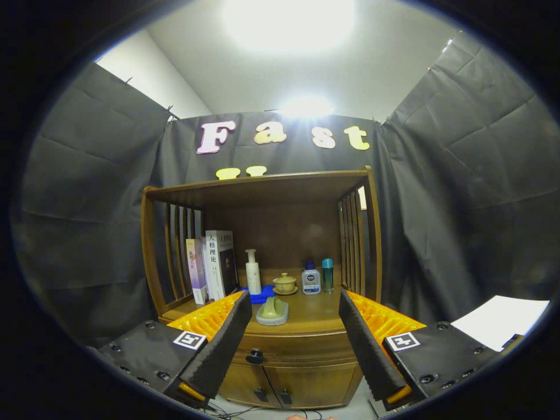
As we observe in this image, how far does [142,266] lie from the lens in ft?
2.63

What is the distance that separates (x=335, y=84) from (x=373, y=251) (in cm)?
303.1

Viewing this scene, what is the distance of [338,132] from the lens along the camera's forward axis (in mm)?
1490

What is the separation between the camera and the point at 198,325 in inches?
3.26

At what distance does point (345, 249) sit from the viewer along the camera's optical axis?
589 millimetres

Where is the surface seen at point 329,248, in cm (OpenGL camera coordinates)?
(18.4, -16.3, -68.3)

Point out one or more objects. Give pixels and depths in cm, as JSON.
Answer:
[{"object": "white book", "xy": [219, 262], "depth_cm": 52.0}, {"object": "countertop", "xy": [320, 316], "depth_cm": 40.0}]

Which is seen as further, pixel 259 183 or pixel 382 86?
pixel 382 86

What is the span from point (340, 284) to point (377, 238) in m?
0.40

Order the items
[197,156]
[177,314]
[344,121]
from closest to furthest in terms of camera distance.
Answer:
1. [177,314]
2. [197,156]
3. [344,121]

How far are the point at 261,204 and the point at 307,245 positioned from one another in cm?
24.4

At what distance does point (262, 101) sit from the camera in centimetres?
286.8

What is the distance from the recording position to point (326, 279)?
0.58 metres

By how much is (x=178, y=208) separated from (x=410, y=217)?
121.7 cm

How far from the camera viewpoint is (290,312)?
44.0 cm

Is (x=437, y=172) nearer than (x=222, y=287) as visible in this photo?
No

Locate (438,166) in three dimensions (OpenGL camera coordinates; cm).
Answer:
(91.9, 31.4, -81.1)

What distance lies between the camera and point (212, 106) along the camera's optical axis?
2936 mm
